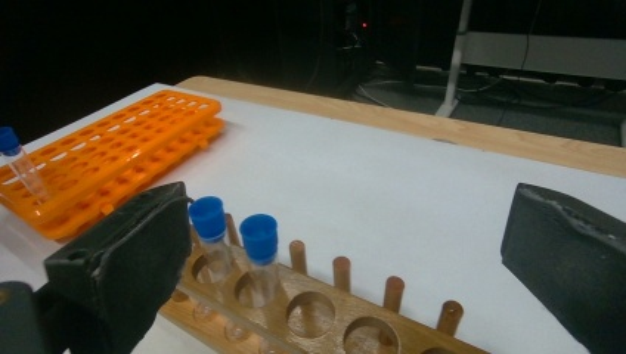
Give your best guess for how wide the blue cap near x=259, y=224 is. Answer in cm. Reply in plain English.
For the blue cap near x=259, y=224, the width is 1.4 centimetres.

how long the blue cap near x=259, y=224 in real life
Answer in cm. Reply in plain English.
At its longest, the blue cap near x=259, y=224 measures roughly 2.1 centimetres.

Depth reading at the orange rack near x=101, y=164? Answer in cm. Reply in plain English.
In camera coordinates, the orange rack near x=101, y=164 has a depth of 33.2 centimetres.

